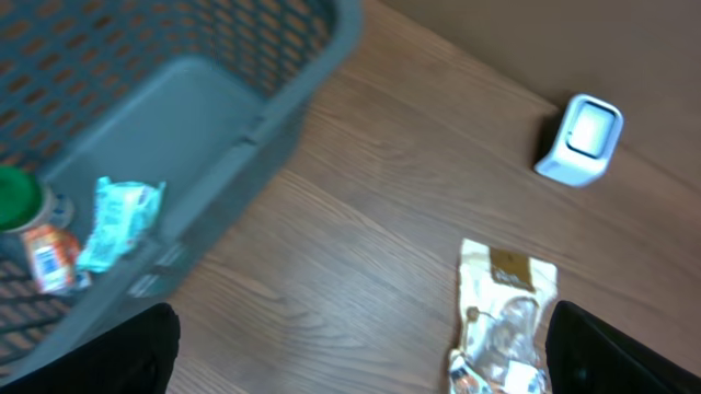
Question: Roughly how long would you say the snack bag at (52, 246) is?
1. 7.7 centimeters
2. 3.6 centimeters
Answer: 1.

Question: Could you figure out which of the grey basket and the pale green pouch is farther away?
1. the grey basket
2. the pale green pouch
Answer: 1.

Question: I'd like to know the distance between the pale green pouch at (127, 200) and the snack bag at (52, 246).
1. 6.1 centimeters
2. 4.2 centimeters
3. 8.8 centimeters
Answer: 3.

